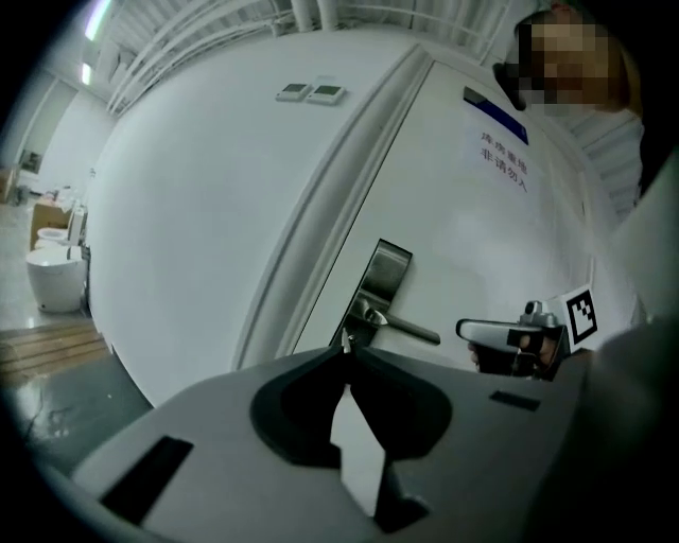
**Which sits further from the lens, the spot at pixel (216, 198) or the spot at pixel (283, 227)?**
the spot at pixel (216, 198)

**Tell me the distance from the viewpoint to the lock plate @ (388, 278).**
28.7 centimeters

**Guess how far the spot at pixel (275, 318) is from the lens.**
28.7 centimeters

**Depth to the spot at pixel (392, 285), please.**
28.7 centimeters

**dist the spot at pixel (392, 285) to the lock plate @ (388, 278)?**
1.5 centimeters

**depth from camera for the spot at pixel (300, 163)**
30.6 centimeters

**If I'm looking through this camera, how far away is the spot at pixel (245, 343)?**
28.1 centimeters

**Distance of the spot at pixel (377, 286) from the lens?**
28.8 centimeters

